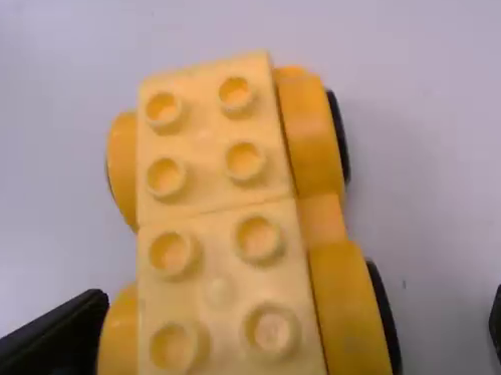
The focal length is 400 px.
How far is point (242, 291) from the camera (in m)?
0.07
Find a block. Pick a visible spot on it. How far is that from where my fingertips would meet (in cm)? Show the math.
Where the fingertips would meet: pixel (300, 309), depth: about 9.5 cm
Block: pixel (230, 328), depth: about 6.9 cm
Forward = object depth - fingertip depth = 6.9 - 9.5 = -2.6 cm
Right of the fingertips: about -1.2 cm
Down from the fingertips: about -0.6 cm
Straight-line distance = sqrt(forward^2 + right^2 + down^2) = sqrt((-2.6)^2 + (-1.2)^2 + (-0.6)^2) = 2.9 cm
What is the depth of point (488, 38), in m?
0.13
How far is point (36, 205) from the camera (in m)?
0.13
